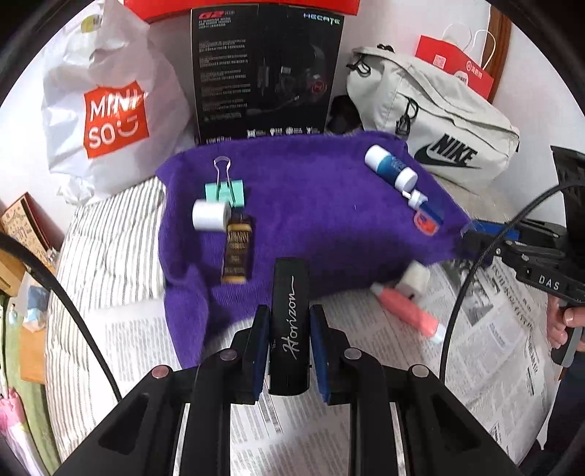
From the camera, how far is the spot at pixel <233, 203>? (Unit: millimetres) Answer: The depth is 230 mm.
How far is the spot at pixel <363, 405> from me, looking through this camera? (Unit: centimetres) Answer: About 5 cm from the camera.
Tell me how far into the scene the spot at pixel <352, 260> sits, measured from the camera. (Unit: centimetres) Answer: Roughly 20 cm from the viewpoint.
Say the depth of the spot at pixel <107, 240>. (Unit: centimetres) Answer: Somewhere near 20 cm.
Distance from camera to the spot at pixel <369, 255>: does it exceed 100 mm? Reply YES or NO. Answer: YES
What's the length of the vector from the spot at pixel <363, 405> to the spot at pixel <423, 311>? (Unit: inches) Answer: Best guess: 6 in.
